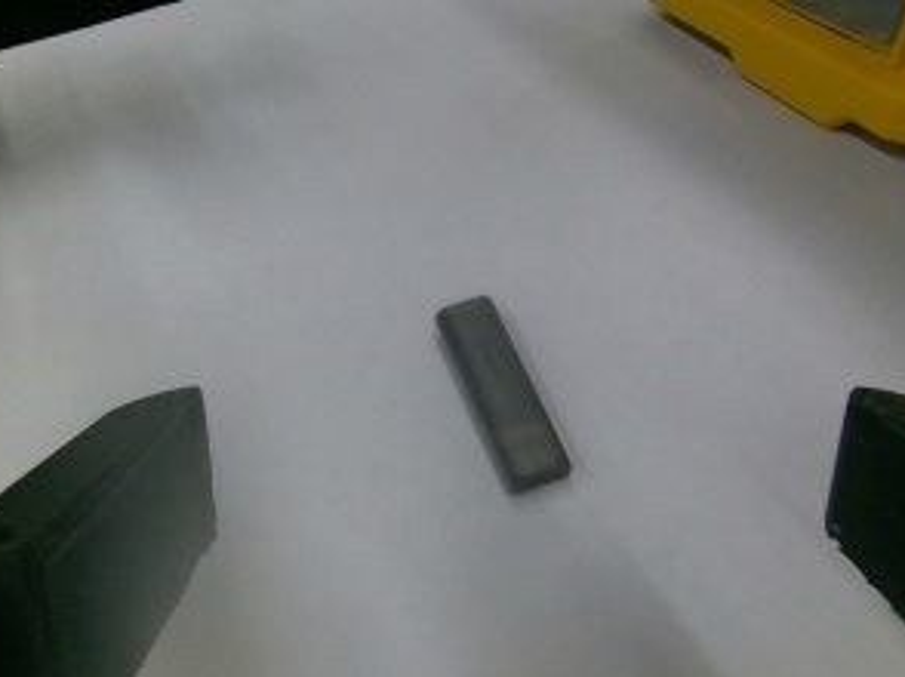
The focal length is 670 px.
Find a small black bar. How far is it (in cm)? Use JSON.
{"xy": [506, 398], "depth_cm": 17.7}
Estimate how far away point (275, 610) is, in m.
0.156
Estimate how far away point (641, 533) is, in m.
0.157
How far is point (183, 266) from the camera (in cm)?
24.1
